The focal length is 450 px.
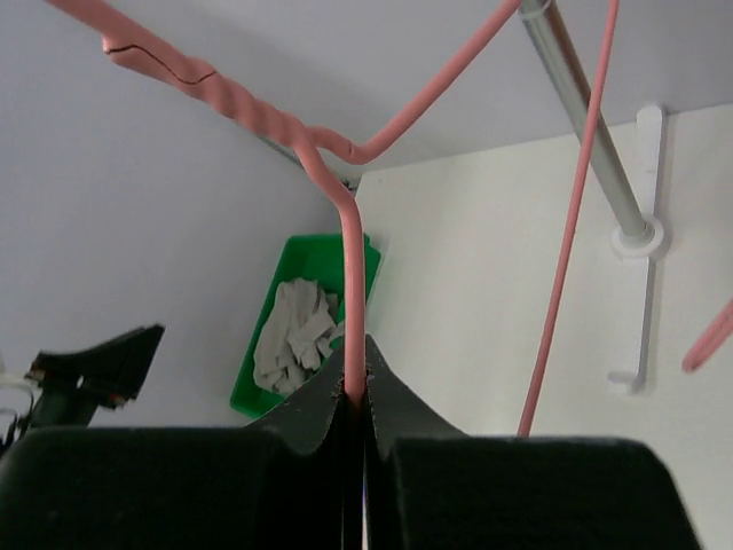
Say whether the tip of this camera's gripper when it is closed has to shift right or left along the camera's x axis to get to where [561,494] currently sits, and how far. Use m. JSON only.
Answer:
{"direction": "right", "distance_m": 0.017}

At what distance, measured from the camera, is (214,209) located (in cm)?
85.8

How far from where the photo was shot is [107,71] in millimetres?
718

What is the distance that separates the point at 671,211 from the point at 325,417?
1.936 ft

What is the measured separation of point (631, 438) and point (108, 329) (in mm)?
764

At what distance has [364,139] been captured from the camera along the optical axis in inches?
33.33

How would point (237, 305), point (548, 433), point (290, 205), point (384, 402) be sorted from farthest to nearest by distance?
point (290, 205)
point (237, 305)
point (548, 433)
point (384, 402)

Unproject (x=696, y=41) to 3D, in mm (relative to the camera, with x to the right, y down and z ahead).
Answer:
(350, -251, 470)

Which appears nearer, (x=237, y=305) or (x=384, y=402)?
(x=384, y=402)

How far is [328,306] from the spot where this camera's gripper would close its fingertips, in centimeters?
64.7

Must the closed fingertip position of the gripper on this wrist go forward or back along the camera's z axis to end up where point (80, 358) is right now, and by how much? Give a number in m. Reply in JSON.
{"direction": "forward", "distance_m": 0.313}

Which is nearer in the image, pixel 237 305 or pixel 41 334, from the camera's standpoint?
pixel 41 334

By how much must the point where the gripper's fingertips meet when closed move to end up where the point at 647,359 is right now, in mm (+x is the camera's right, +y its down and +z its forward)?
(313, 68, 340)

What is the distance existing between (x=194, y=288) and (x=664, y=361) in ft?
2.43

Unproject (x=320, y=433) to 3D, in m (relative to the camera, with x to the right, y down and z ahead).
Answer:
(-0.007, 0.025, 0.072)

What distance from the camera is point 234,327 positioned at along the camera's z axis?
89.8 centimetres

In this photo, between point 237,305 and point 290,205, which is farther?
point 290,205

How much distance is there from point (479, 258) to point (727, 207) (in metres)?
0.30

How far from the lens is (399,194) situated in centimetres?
87.3

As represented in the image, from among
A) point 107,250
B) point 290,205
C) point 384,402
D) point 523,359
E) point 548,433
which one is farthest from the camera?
point 290,205

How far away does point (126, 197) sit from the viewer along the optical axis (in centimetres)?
74.9

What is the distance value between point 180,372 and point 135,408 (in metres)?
0.09

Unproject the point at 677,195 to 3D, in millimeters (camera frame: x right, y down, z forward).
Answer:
(372, -100, 531)

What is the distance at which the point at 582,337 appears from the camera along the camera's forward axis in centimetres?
54.4

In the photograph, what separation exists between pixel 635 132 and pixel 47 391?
0.76 metres

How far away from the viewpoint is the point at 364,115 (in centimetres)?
77.4

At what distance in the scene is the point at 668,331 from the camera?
1.594 ft
